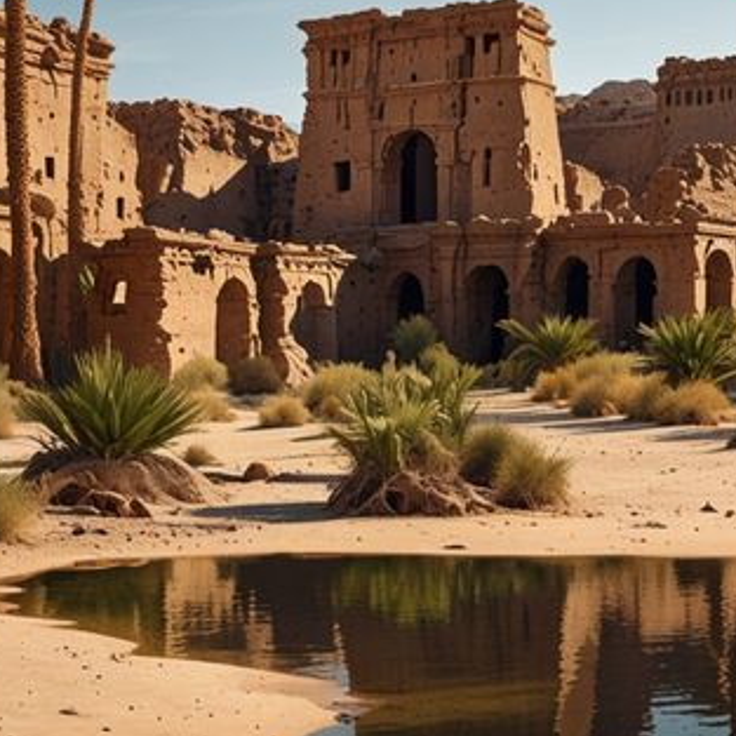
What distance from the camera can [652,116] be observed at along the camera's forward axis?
60.5 m

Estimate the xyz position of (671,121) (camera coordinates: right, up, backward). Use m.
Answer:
(11.28, 9.22, -57.92)

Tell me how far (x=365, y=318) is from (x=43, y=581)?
30.3 m

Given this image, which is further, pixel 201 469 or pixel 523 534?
pixel 201 469

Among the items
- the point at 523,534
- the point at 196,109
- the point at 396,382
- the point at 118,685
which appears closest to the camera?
the point at 118,685

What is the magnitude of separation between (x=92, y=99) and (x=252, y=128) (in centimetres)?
1352

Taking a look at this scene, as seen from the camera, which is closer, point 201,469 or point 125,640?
point 125,640

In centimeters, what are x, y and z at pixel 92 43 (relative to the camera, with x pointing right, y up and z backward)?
(-689, 822, -4102)

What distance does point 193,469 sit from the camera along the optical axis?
20059 millimetres

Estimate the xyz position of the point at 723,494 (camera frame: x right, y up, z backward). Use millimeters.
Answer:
(4081, -1468, -17891)

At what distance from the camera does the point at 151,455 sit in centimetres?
1817

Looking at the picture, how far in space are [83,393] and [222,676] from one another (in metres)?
8.55

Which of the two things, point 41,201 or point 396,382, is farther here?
point 41,201

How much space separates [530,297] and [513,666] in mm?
33024

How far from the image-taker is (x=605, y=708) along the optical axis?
853 centimetres

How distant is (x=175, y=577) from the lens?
44.4 ft

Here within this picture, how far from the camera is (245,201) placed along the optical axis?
171ft

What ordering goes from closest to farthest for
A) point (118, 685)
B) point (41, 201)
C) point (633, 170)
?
point (118, 685) < point (41, 201) < point (633, 170)

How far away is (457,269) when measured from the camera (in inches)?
1698

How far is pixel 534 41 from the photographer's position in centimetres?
4634

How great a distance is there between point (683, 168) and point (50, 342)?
19.2m

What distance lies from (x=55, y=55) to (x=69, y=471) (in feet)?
78.8

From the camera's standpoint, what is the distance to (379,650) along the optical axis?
406 inches
